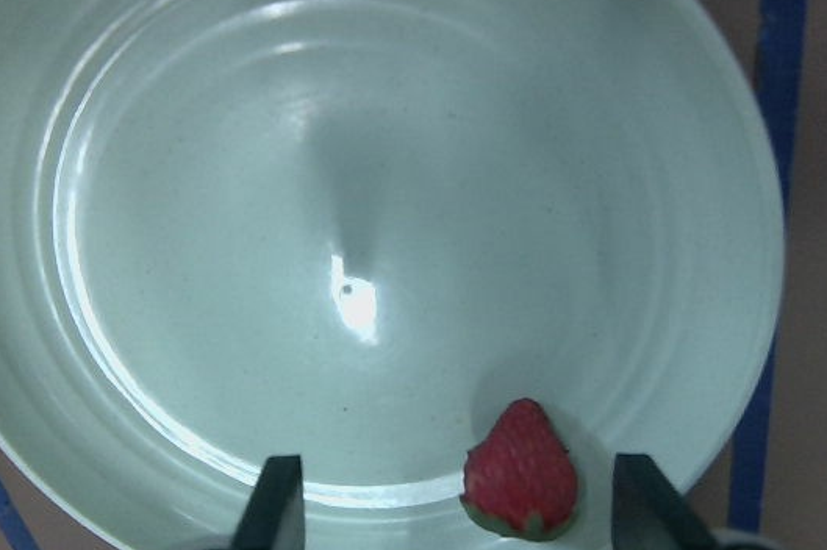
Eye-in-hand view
**Question:** How far away along the pointing direction is the strawberry from the gripper fingertips in centimeters? Leave out the unit.
**Answer:** 2.7

**Question:** How far away along the pointing direction is the plate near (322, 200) from the gripper fingertips in centimeters? Leave out the unit.
**Answer:** 2.7

**Question:** Before approaching the plate, how far must I move horizontally and vertically to be lined up in centimeters? Leave out the unit. Count right and up as positive.
**Answer:** (-3.2, +6.0)

**Question:** Lateral offset direction of the strawberry relative to the TCP: left or right?
**Answer:** right

